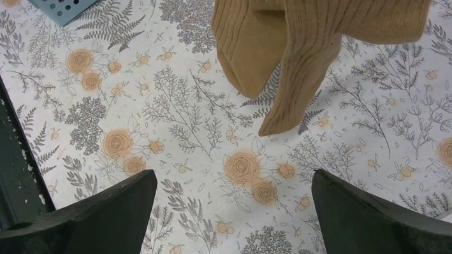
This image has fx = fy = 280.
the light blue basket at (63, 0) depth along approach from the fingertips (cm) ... 32.5
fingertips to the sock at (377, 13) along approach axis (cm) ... 6.3
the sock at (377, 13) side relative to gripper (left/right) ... right
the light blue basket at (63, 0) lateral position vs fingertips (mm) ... 245 left
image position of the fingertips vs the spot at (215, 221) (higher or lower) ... higher
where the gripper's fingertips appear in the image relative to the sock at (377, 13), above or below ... below
